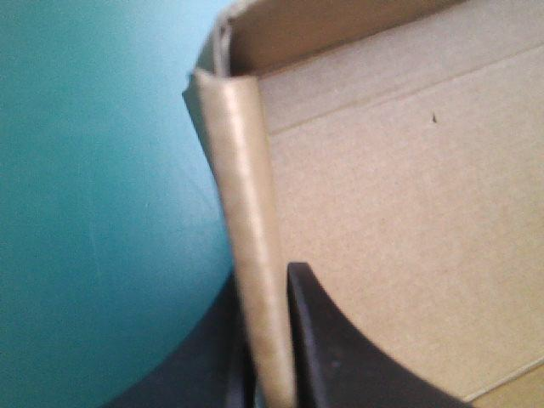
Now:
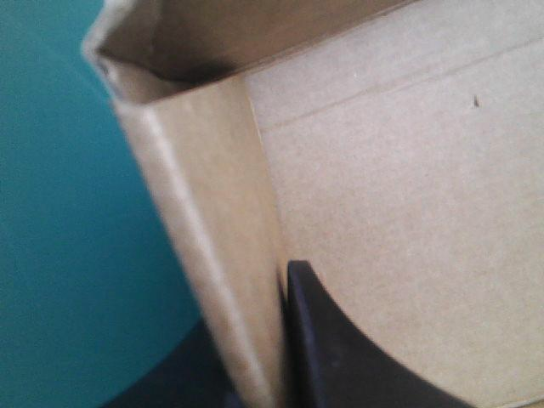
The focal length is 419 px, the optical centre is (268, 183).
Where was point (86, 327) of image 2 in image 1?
[137, 307]
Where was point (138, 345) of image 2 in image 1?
[171, 323]
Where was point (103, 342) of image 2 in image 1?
[146, 320]
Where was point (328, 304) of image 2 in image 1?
on the gripper
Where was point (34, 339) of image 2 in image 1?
[98, 314]
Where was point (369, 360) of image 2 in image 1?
on the gripper
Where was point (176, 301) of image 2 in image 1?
[201, 292]
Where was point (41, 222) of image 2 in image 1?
[121, 232]
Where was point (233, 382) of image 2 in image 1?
on the gripper
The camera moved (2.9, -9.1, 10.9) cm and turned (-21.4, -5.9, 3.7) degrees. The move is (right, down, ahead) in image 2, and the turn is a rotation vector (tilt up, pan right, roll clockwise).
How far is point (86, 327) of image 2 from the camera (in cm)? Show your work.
In image 1: (137, 307)
Lens distortion: small
Without the rotation = (137, 307) rotated by (21.4, 5.9, -3.7) degrees = (190, 152)
Parallax in y = 152 − 327 = -175 px
Pixels from centre = 152 − 183 = -31 px
Depth = (focal length × move down − pixels from centre × move ahead) / parallax = (419 × (-9.1) − (-31) × 10.9) / (-175) = (-3812.9 − (-337.9)) / (-175) = -3475 / (-175) = 19.9 cm
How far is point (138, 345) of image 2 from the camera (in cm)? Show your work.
In image 1: (171, 323)
Lens distortion: small
Without the rotation = (171, 323) rotated by (21.4, 5.9, -3.7) degrees = (223, 165)
Parallax in y = 165 − 345 = -180 px
Pixels from centre = 165 − 183 = -18 px
Depth = (focal length × move down − pixels from centre × move ahead) / parallax = (419 × (-9.1) − (-18) × 10.9) / (-180) = (-3812.9 − (-196.2)) / (-180) = -3616.7 / (-180) = 20.1 cm
